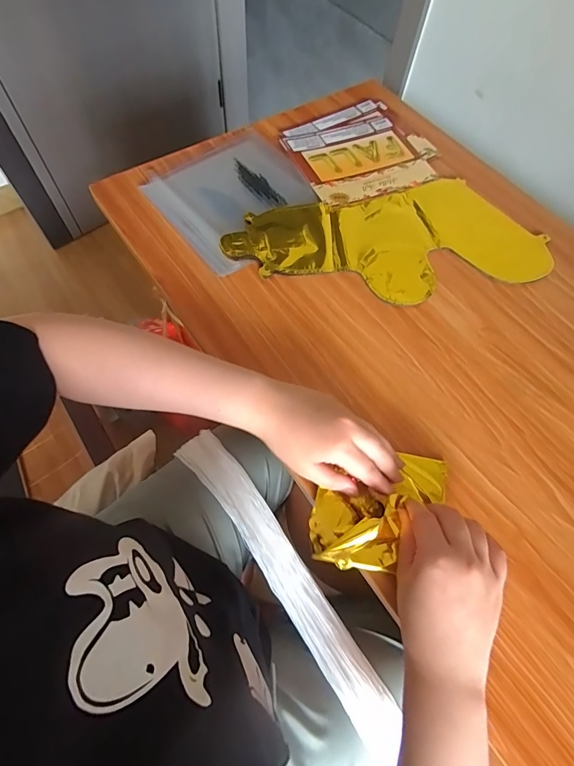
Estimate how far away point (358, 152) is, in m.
0.607
